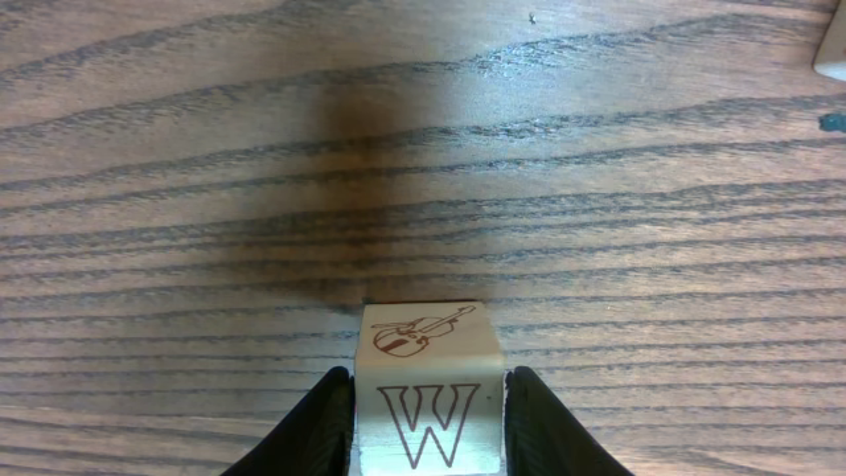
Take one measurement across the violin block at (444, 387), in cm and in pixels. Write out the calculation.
Physical size ≈ 3.0 cm
Opposite edges: (356, 389), (503, 387)
Size in the image = √((503 - 356)² + (389 - 387)²) = 147 px
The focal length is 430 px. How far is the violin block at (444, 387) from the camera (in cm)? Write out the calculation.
Depth = focal length · physical size / size in the image = 430 · 3.0 / 147 = 8.8 cm
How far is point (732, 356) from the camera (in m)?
0.122
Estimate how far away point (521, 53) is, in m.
0.100
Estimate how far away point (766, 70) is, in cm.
10.2
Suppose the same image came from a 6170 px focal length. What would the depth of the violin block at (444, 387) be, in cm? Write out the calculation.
Depth = focal length · physical size / size in the image = 6170 · 3.0 / 147 = 125.9 cm
